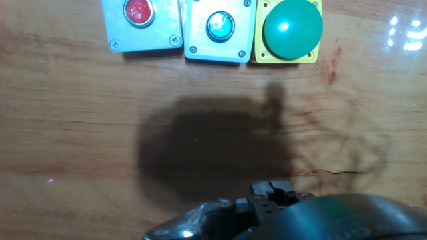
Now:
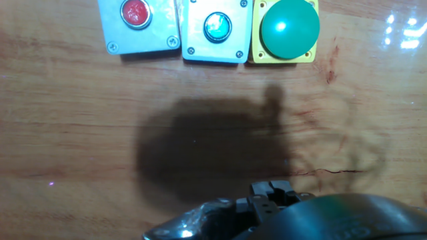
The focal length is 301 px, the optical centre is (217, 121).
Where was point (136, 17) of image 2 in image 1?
[139, 15]
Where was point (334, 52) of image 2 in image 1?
[337, 53]
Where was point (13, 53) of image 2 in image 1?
[15, 50]
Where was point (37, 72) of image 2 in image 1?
[39, 69]
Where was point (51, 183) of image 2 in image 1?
[51, 180]
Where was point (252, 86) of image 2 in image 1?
[254, 86]
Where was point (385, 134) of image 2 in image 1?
[387, 136]
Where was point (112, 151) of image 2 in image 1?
[113, 149]
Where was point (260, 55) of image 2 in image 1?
[262, 54]
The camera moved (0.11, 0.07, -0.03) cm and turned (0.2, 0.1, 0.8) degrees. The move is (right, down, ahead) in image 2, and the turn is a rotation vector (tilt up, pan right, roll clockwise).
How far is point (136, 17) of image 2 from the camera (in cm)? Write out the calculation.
Same point in image 1: (139, 15)
Lens distortion: small
Without the rotation = (139, 15) rotated by (-0.2, -0.1, -0.8) degrees = (137, 17)
Disparity in x = 137 - 136 = 1 px, too small to triangulate
Depth by eye ≈ 30.6 cm
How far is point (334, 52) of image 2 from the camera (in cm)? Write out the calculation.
Same point in image 1: (337, 53)
Lens distortion: small
Without the rotation = (337, 53) rotated by (-0.2, -0.1, -0.8) degrees = (335, 52)
Disparity in x = 335 - 334 = 1 px, too small to triangulate
Depth by eye ≈ 41.8 cm
